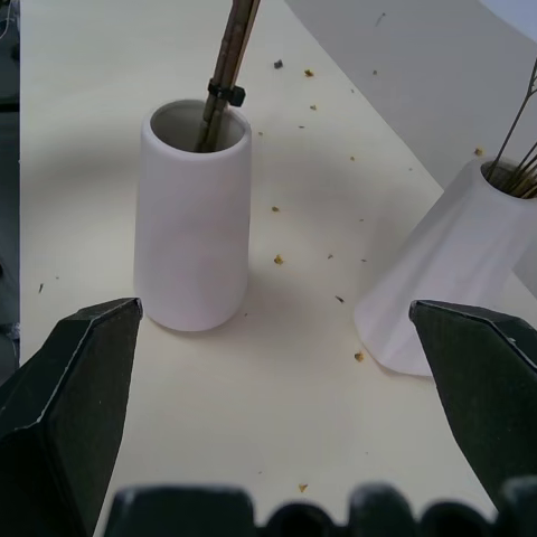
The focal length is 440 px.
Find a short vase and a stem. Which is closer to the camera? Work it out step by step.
Short vase: pixel (194, 224), depth ≈ 23.5 cm
Stem: pixel (226, 67), depth ≈ 20.3 cm
Comparison: 20.3 < 23.5
Closer to the camera: stem
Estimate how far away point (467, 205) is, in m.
0.221
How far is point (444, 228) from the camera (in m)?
0.235
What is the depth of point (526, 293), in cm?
38.1
